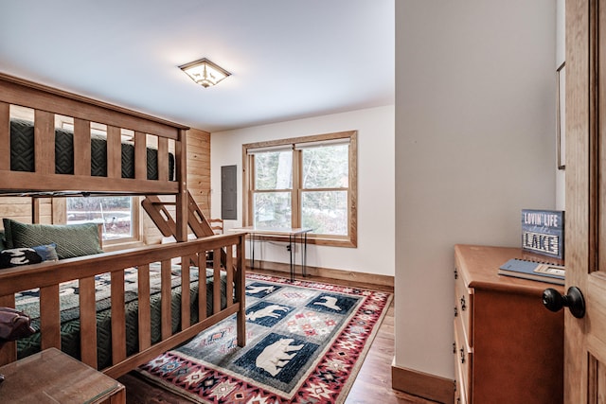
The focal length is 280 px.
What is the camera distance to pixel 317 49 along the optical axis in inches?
89.8

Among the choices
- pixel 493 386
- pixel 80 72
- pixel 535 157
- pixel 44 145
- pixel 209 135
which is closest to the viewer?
pixel 493 386

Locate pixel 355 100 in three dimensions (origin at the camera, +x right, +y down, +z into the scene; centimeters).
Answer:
(66, -127, 344)

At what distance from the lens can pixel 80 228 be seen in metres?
2.43

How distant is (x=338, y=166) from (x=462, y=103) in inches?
102

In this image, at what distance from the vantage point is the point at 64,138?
1190 mm

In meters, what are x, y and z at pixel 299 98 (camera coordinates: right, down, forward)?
(-0.04, -1.26, 3.36)

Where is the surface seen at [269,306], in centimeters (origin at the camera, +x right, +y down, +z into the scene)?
(-35, 109, 289)

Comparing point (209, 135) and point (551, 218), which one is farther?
point (209, 135)

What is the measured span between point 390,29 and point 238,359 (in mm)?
2617

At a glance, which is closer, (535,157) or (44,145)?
(44,145)

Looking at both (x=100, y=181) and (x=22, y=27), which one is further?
(x=22, y=27)

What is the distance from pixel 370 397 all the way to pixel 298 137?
11.0 feet

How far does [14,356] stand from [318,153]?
3.65 m

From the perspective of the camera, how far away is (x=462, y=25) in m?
1.47

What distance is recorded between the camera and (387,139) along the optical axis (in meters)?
3.62

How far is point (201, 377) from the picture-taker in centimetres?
174

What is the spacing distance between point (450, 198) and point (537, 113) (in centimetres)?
55

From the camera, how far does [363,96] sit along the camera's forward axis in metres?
3.32

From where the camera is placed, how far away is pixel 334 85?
300 centimetres

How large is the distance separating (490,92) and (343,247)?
2798 mm

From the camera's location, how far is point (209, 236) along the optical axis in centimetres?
205

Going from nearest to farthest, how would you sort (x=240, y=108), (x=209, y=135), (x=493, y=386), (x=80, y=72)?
1. (x=493, y=386)
2. (x=80, y=72)
3. (x=240, y=108)
4. (x=209, y=135)
